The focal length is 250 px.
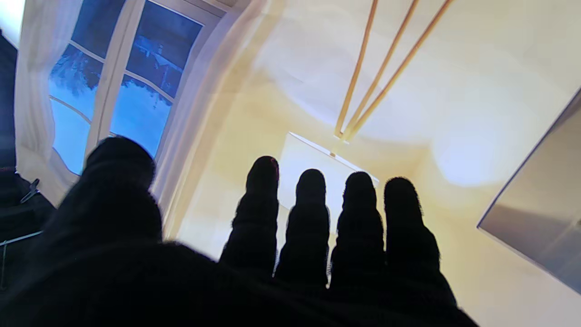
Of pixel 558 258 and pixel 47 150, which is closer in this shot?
pixel 558 258

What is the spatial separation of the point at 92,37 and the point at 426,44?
0.945 metres

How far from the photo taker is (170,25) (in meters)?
0.665

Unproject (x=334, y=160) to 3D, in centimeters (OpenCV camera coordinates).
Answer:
(9.8, 0.1, 57.8)

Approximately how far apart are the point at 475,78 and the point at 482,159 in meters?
0.150

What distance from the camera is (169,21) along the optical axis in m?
0.664

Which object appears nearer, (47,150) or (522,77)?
(522,77)

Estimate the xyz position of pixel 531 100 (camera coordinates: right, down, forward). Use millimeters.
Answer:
(399, -99, 407)

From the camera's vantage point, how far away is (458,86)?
458 millimetres

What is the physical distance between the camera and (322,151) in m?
0.586

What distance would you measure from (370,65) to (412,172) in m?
0.243

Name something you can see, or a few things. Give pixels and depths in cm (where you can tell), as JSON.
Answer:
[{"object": "grey panel", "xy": [540, 218], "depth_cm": 42.8}, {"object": "floor lamp", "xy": [318, 165]}, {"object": "window", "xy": [122, 86]}]

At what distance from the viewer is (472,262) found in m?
0.490

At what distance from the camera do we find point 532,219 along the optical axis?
1.427 ft

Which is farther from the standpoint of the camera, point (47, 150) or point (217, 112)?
point (47, 150)

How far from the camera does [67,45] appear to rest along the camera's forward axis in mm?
806

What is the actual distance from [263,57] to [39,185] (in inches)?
45.24

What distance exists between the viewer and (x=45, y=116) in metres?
0.912
